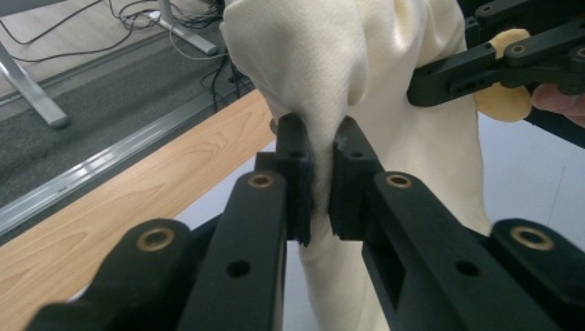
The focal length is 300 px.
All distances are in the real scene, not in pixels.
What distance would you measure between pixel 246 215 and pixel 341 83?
55mm

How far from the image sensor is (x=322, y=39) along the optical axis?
0.092 m

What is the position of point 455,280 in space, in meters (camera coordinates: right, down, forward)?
(0.027, 0.019, 0.049)

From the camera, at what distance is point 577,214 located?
13.64 inches

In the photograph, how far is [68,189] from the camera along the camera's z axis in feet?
3.203

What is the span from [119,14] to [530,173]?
1.998 m

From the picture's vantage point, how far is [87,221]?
0.297 meters

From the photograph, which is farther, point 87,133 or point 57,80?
point 57,80

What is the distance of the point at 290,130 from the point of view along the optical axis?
0.099m

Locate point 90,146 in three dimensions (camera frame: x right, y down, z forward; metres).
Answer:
(-0.738, -0.069, 1.086)

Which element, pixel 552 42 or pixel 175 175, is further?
pixel 175 175

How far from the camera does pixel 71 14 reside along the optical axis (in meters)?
1.594

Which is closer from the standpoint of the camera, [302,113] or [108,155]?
[302,113]

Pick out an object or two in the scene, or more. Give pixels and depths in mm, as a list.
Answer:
- cream cloth (324, 83): 95 mm

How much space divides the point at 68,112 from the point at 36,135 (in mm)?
143

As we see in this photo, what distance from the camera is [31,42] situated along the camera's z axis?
4.602 ft

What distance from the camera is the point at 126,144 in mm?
1115

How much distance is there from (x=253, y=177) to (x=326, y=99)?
0.037 metres
